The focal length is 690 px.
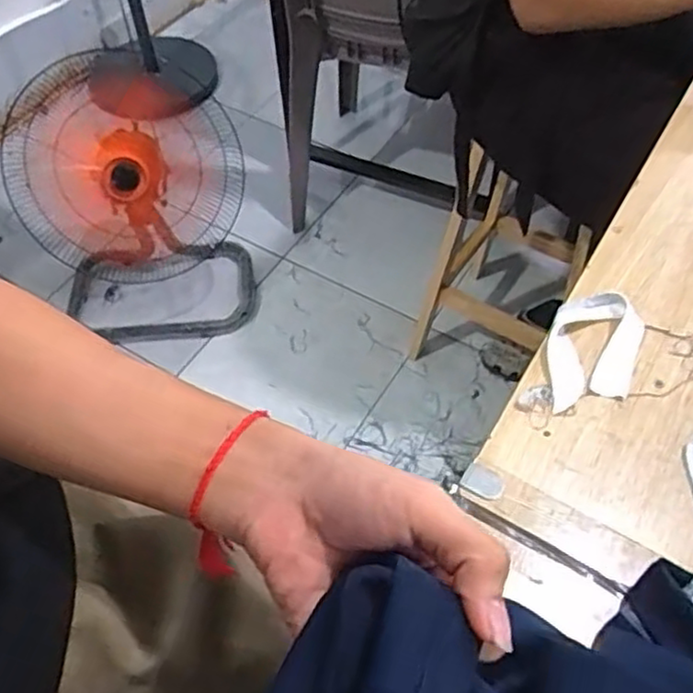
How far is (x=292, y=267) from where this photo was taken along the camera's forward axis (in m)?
1.740

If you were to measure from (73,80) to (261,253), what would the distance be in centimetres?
90.2

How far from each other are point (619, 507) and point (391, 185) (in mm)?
1455

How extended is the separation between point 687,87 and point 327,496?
2.255 feet

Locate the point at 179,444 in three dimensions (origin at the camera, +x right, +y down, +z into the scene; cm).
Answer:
(-8.2, 4.8, 33.8)

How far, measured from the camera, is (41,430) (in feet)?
1.129

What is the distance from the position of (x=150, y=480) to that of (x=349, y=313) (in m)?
1.321

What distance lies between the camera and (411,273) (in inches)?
66.13

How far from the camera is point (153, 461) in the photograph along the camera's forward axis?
1.101 feet

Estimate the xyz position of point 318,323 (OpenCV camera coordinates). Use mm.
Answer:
(-66, -55, 1622)

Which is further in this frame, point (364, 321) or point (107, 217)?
point (364, 321)

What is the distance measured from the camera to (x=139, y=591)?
1.385 ft

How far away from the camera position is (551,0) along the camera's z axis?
75.6cm

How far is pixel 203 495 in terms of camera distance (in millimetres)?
328

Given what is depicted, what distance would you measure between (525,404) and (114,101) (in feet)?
6.583

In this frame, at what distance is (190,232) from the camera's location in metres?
1.852

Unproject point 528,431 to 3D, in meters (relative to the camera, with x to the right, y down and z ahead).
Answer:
(0.135, 0.063, 0.513)

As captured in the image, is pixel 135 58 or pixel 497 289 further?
pixel 135 58

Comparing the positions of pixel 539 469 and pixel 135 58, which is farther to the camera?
pixel 135 58

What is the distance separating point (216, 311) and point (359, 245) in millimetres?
406

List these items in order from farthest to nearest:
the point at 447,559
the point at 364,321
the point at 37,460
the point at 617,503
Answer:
the point at 364,321 > the point at 617,503 > the point at 37,460 > the point at 447,559

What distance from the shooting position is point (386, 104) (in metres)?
2.256

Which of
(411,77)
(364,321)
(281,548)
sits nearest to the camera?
(281,548)
